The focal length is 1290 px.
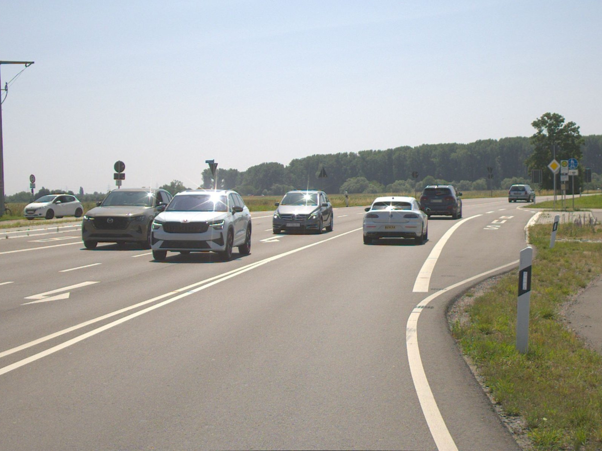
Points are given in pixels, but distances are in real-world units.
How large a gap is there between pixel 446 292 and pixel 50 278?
293 inches

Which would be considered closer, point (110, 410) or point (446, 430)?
point (446, 430)

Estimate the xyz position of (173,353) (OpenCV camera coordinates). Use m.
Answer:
(-1.28, 1.28, 12.92)

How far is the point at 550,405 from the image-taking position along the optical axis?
9621 mm

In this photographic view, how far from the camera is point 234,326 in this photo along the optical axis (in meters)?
15.5

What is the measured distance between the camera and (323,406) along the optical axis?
9.58 meters

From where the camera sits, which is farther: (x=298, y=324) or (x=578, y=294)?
(x=578, y=294)

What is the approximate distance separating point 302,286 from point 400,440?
13.8 m

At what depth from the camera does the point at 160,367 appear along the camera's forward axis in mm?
11840

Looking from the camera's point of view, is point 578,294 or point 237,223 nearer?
point 578,294

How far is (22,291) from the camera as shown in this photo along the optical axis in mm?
20719

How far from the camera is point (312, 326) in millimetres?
15602

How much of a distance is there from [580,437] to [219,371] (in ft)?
13.1

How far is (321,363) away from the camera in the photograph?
12.1 meters

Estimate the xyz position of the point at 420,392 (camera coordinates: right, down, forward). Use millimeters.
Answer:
(953, 1322, 10261)

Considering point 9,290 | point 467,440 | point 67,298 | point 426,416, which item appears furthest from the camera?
point 9,290

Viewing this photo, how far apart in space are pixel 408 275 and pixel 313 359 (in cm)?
1266

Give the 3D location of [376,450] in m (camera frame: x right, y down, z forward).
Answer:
(0.47, 1.39, 8.01)

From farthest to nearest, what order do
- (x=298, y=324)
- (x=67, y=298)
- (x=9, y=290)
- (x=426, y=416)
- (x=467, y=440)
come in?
(x=9, y=290)
(x=67, y=298)
(x=298, y=324)
(x=426, y=416)
(x=467, y=440)

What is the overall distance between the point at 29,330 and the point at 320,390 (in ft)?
18.8

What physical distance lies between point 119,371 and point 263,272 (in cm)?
1403

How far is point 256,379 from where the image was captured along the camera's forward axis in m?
11.1

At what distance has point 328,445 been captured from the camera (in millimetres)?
8160
